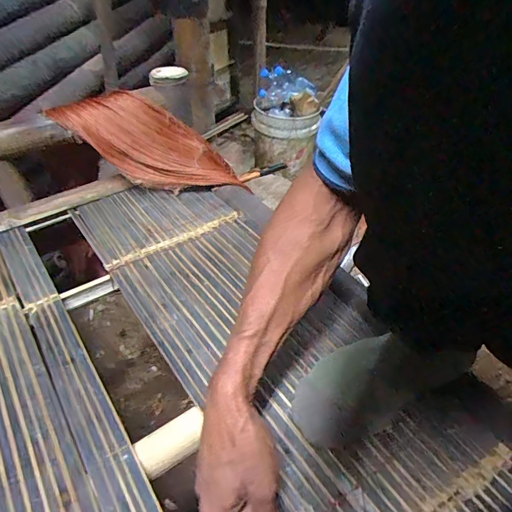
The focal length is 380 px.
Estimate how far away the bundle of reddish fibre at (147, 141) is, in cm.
72.7
